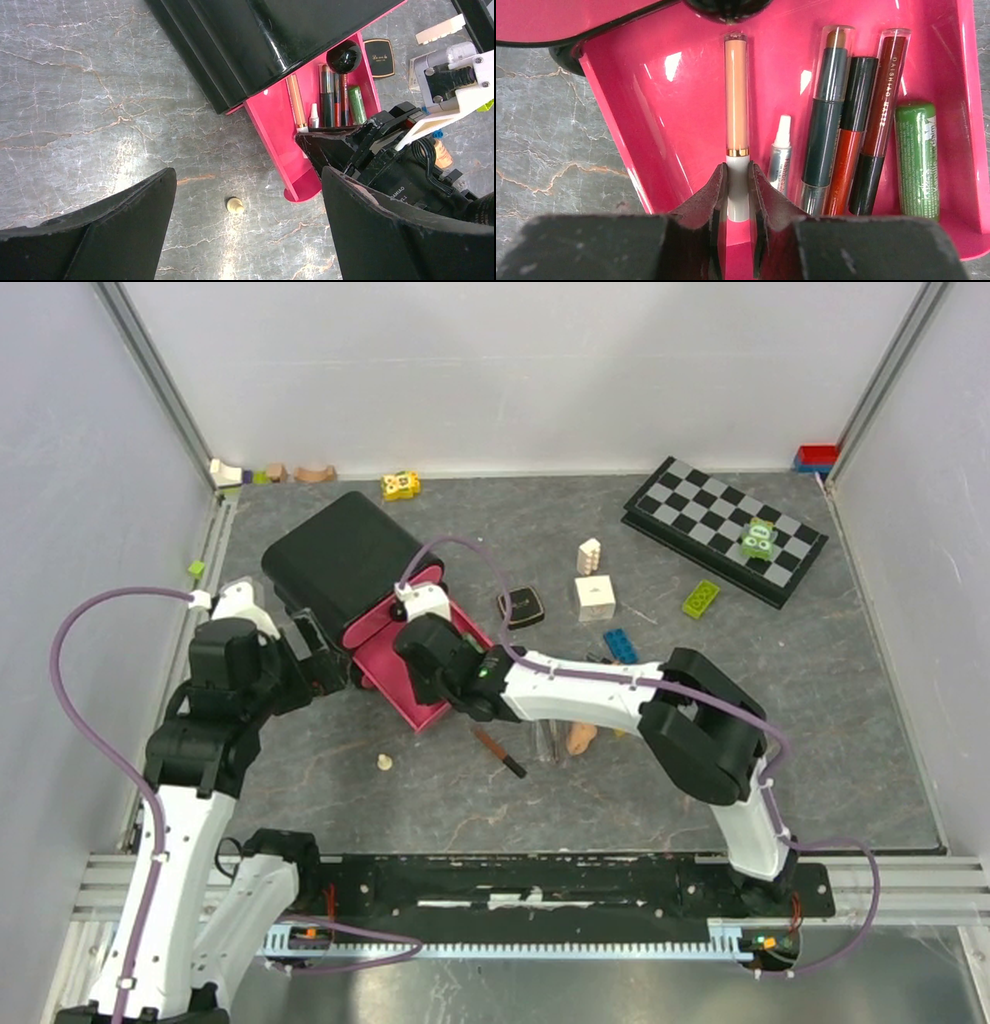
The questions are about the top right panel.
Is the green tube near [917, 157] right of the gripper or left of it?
right

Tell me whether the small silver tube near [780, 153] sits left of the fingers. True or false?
false

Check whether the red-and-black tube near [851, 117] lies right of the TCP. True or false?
true

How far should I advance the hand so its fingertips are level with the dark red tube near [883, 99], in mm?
18

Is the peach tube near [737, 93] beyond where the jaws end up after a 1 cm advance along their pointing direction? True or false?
true

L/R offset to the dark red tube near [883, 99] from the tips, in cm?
right 7.5

